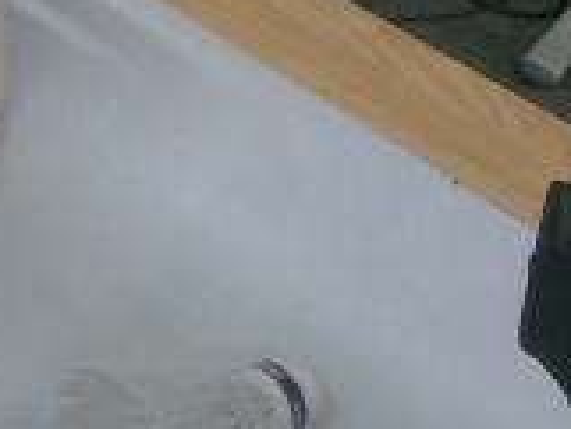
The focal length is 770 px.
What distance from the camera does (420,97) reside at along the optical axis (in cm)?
40.5

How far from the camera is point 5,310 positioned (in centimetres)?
26.1

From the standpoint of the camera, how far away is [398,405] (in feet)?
0.909

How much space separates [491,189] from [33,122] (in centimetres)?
21.1

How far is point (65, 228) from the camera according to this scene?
286 mm

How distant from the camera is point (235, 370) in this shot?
269 millimetres

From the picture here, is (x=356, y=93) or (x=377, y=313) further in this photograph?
(x=356, y=93)

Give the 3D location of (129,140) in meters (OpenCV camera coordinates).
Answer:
(-0.066, -0.031, 0.319)

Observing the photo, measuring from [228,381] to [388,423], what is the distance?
0.068 meters

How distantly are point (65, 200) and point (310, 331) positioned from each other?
10.6 cm

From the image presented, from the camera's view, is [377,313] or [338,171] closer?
[377,313]

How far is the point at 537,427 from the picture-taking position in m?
0.285

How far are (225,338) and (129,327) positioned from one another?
34 millimetres

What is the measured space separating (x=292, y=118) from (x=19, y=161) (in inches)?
4.78

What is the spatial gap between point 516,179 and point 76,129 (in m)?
0.207

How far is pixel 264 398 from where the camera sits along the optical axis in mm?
236

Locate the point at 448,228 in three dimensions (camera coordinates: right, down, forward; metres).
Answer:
(0.065, 0.005, 0.330)

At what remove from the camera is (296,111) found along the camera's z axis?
35.1cm

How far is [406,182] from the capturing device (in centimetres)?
34.0

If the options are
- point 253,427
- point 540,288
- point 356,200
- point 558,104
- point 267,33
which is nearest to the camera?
point 540,288

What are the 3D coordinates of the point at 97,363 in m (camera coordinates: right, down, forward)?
(-0.064, 0.051, 0.259)

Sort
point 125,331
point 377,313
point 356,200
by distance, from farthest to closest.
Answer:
point 356,200, point 377,313, point 125,331

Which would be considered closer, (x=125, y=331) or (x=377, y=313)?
(x=125, y=331)
